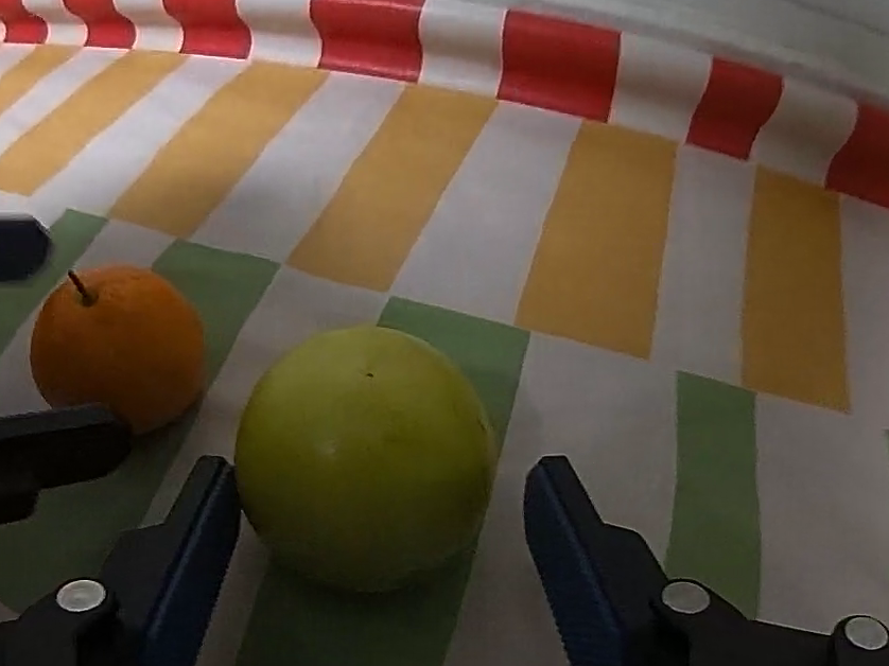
the on-screen vertical direction for getting the orange near column 116, row 336 to the large green apple is down
From the camera's view, relative to the large green apple, the striped cloth near column 835, row 408 is on the right.
In this photo, the way the orange near column 116, row 336 must go, left or right, to reach the striped cloth near column 835, row 408 is right.
toward the large green apple, the camera-relative depth direction for the striped cloth near column 835, row 408: closer
